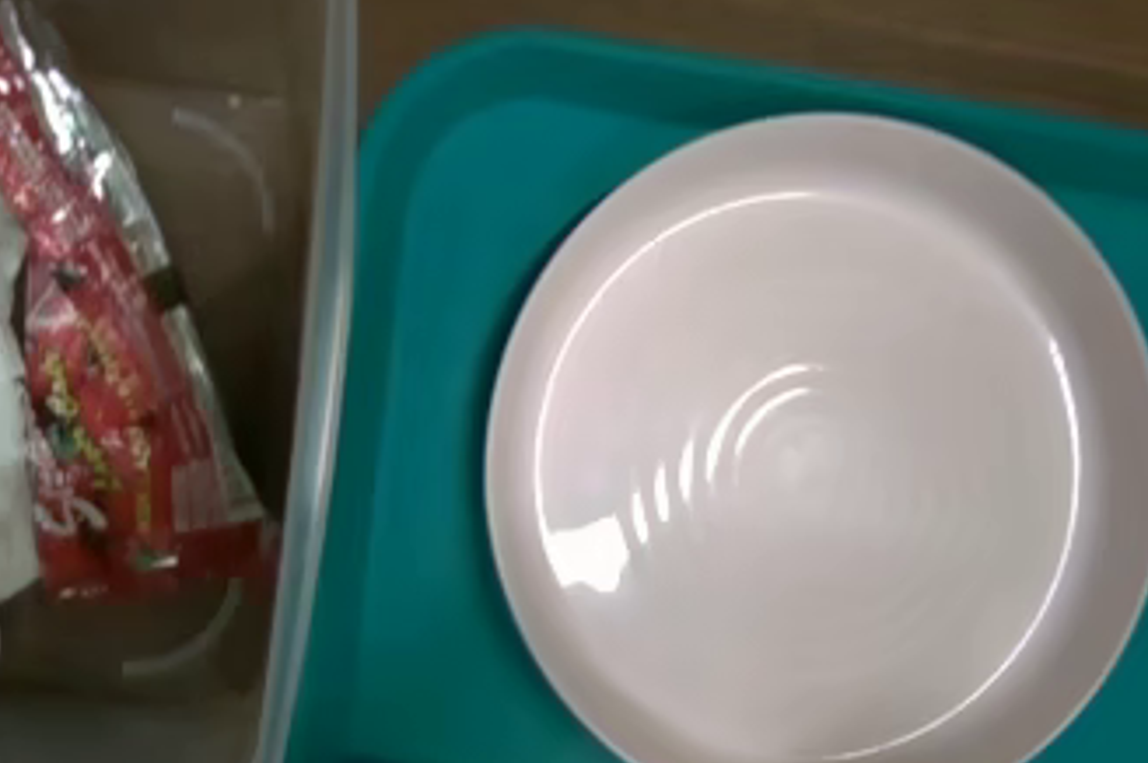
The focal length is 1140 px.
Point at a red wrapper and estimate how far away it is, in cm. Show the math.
Position in the image: (148, 516)
Edges: (18, 9), (163, 586)
Span in pixels = sqrt((163 - 18)**2 + (586 - 9)**2) = 595 px
Actual span ~ 13.5 cm
Distance from the camera = focal length * actual span / span in pixels = 1140 * 13.5 / 595 = 25.9 cm
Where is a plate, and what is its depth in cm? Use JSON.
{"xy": [827, 414], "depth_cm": 31.6}
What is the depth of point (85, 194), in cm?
26.3
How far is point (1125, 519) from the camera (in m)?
0.319
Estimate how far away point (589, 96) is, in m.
0.306
